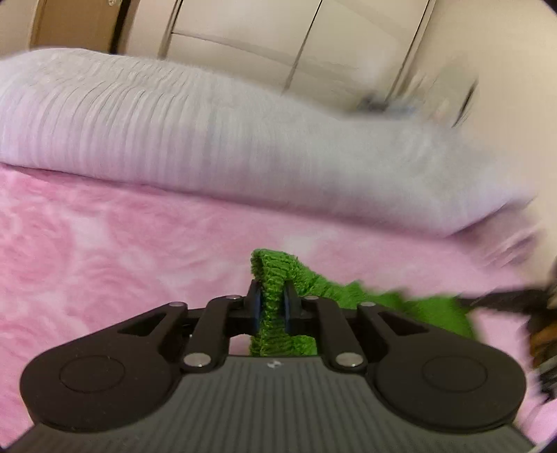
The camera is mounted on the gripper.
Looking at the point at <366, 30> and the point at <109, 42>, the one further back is the point at <366, 30>.
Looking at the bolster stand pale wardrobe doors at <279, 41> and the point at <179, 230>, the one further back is the bolster stand pale wardrobe doors at <279, 41>.
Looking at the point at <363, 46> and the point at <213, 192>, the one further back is the point at <363, 46>.
